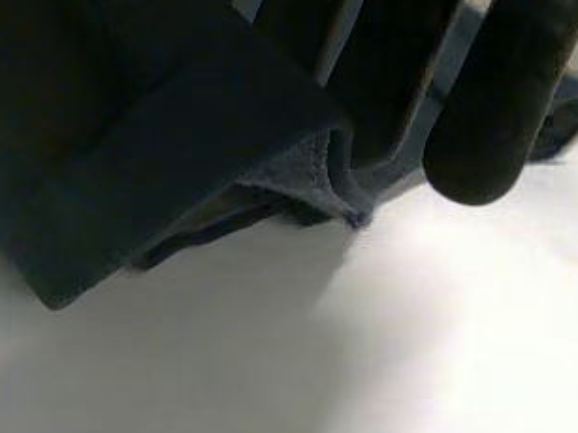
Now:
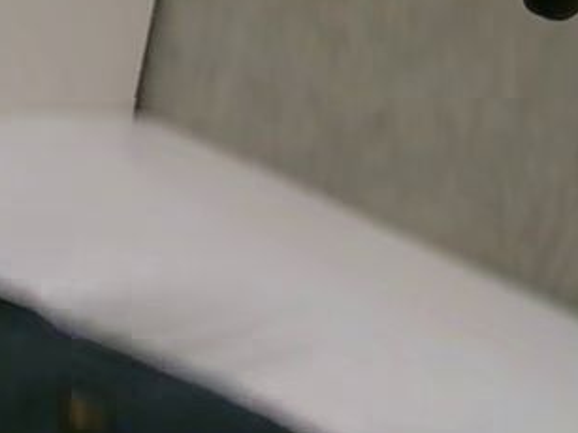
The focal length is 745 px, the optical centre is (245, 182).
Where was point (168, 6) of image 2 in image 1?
out of view
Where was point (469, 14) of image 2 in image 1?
out of view
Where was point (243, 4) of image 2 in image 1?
out of view
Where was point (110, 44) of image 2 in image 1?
out of view
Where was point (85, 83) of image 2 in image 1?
out of view
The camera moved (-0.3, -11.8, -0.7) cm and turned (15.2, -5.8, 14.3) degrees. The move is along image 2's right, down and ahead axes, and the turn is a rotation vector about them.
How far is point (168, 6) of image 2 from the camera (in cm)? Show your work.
Same point in image 1: out of view, so can't triangulate
Depth by eye ≈ 96.2 cm
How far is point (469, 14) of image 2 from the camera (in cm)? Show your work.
Same point in image 1: out of view, so can't triangulate
Depth by eye ≈ 68.9 cm
